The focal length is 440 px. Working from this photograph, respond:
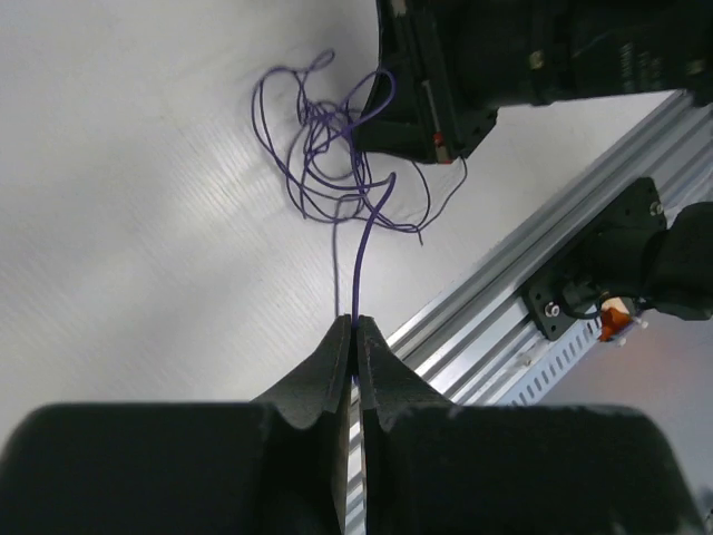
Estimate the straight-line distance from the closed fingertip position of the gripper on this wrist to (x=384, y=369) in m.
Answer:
0.054

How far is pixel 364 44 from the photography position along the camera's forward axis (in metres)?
0.321

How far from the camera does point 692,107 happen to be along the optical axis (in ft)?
1.579

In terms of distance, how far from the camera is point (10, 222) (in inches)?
9.83

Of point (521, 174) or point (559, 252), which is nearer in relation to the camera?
point (521, 174)

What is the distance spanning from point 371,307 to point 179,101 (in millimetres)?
200

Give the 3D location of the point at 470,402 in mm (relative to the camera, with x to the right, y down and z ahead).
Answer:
(104, 120, 407)

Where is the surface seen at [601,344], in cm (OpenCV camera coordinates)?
(26.3, 7.7, 47.2)

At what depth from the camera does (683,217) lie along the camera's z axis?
348 mm

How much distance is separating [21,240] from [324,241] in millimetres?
188

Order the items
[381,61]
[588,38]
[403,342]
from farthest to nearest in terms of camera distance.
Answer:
[403,342] → [381,61] → [588,38]

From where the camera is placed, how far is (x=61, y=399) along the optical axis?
0.272 m

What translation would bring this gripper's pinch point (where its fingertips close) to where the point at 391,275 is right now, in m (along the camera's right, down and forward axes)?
(0.028, -0.016, 0.207)

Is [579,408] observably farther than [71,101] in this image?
No

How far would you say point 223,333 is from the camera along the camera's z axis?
0.307 m

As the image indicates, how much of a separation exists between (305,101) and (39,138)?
165mm

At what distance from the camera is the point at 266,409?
34mm

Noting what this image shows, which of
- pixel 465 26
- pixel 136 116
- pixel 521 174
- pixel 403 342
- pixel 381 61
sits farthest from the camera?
pixel 521 174

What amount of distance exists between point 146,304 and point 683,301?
1.279 feet

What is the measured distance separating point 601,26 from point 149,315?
11.48 inches

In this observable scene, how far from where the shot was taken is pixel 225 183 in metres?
0.295

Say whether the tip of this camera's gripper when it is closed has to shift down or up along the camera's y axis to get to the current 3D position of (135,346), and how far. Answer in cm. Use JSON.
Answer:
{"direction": "down", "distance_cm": 3.0}

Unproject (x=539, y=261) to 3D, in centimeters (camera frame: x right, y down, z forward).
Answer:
(17.3, -1.3, 41.8)

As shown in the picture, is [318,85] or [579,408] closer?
[579,408]

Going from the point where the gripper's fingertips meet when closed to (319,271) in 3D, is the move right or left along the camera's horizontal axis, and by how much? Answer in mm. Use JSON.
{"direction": "left", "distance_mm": 29}

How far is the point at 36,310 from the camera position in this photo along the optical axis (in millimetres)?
260

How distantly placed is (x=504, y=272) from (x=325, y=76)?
0.761 feet
